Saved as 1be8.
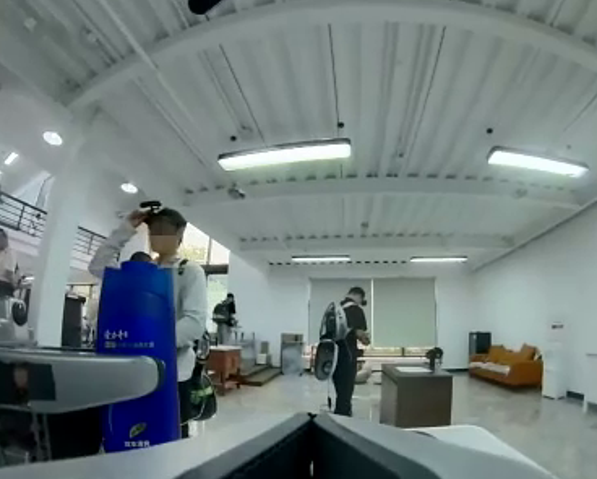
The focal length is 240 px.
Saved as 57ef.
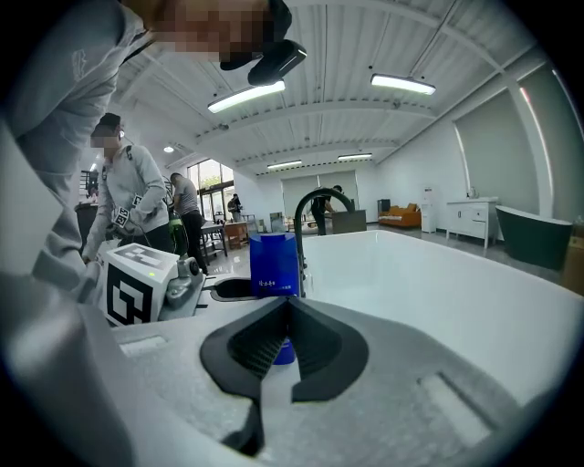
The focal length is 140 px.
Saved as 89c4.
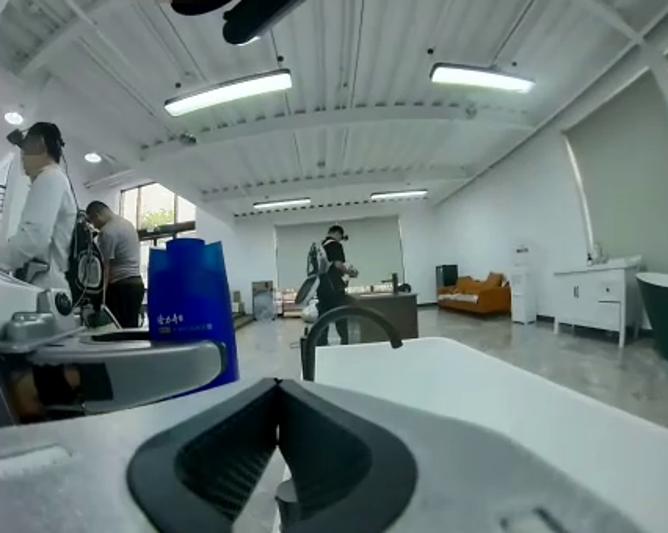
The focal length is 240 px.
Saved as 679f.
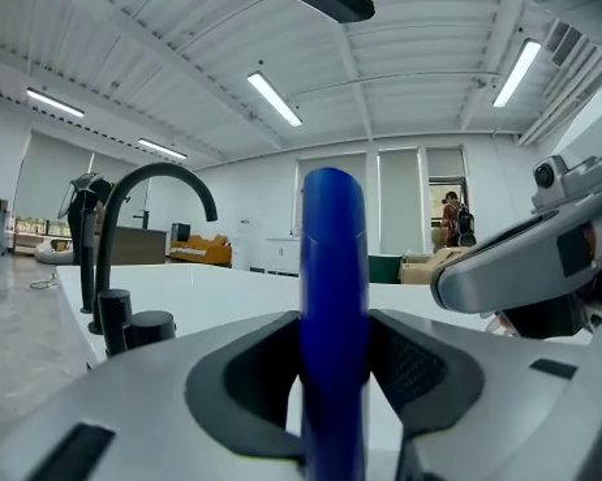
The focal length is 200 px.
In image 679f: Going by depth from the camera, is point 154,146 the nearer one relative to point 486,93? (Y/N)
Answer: N
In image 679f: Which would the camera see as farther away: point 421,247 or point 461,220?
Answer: point 421,247
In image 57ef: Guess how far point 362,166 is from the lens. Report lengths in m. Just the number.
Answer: 4.80
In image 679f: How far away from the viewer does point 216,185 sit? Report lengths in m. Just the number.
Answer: 4.91
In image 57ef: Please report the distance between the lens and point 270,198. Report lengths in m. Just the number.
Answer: 5.38
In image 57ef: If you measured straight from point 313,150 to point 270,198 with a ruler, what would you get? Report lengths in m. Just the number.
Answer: 2.44
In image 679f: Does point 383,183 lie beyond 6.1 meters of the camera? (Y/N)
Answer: N
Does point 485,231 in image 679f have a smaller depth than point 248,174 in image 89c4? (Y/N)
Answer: Y
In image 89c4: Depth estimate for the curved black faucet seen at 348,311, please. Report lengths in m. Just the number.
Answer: 0.47
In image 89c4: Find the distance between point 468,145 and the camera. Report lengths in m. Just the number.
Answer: 3.59
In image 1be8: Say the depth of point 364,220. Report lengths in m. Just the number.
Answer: 3.99
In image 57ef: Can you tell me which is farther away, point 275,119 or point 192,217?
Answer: point 275,119
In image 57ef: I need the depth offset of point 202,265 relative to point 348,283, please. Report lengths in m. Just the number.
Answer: 0.82
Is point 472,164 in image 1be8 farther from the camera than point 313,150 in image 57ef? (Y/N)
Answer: N
